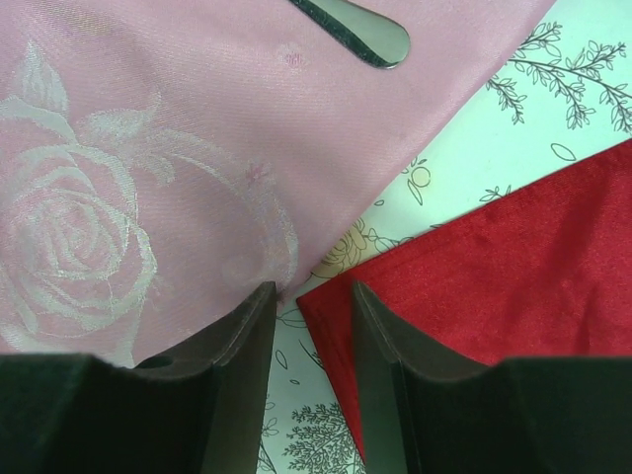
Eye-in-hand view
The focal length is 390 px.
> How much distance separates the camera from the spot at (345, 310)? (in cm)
15.5 centimetres
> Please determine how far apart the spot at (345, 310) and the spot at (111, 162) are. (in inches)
4.1 inches
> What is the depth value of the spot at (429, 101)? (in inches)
5.5 inches
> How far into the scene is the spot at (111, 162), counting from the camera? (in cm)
14.2 centimetres
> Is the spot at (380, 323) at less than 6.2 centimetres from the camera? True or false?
False
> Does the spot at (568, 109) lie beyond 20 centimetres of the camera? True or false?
False
